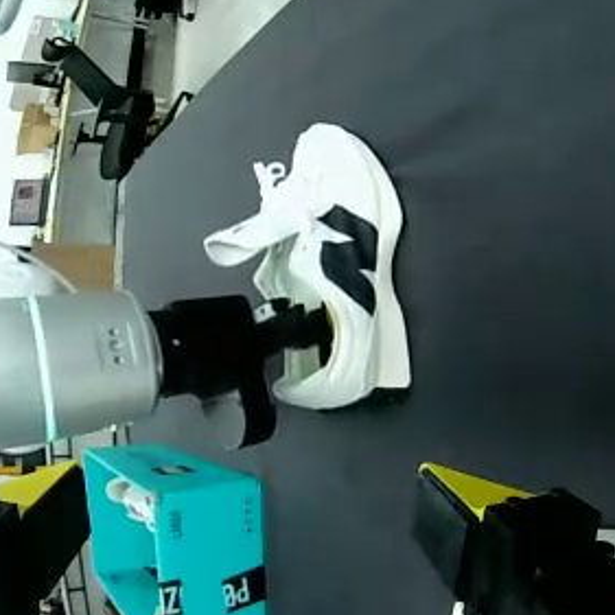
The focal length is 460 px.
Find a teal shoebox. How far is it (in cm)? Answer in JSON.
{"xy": [184, 581], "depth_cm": 50.3}
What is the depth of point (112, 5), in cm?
370.5
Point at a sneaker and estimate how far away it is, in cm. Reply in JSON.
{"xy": [327, 230], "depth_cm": 40.3}
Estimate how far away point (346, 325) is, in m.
0.38
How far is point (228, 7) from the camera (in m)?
2.48
